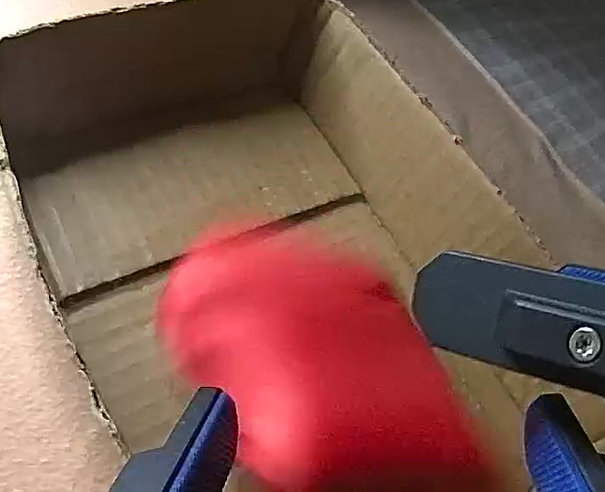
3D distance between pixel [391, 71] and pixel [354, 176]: 0.059 m
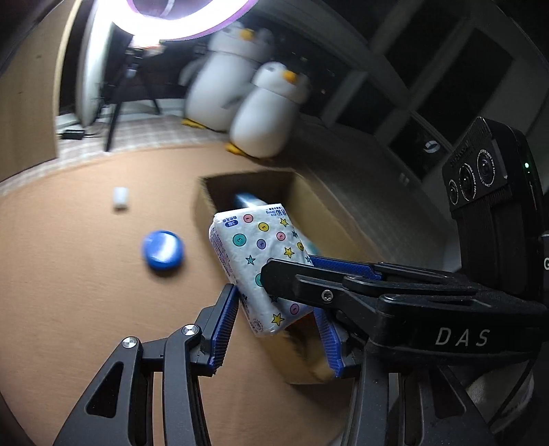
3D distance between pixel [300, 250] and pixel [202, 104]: 0.424 m
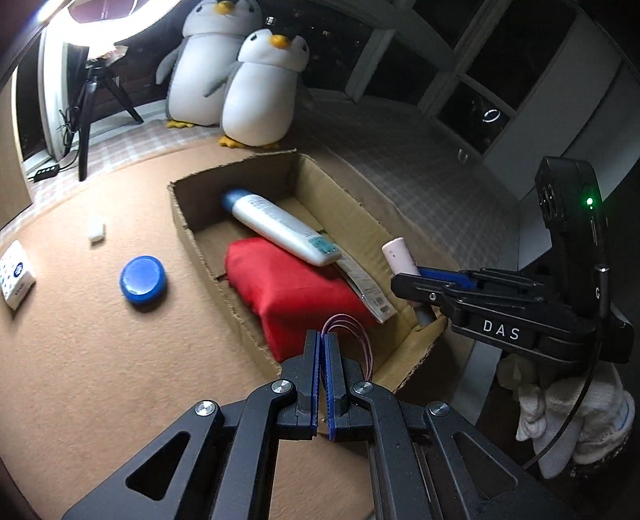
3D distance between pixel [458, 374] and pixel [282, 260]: 0.262 m
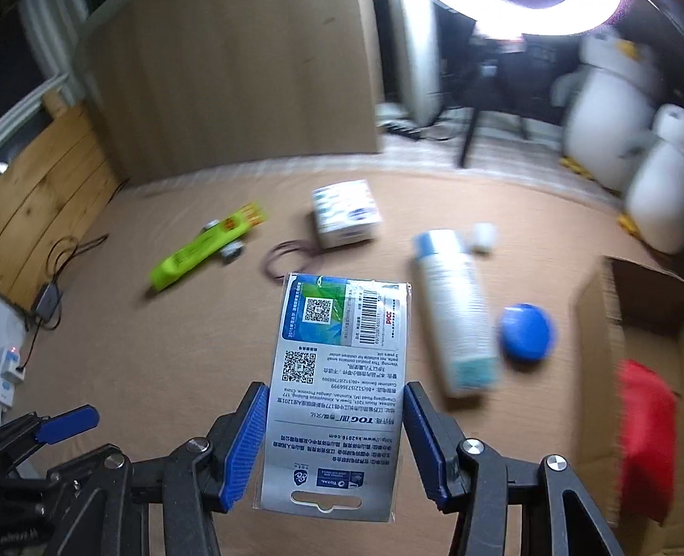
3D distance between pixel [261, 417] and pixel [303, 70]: 0.421 m
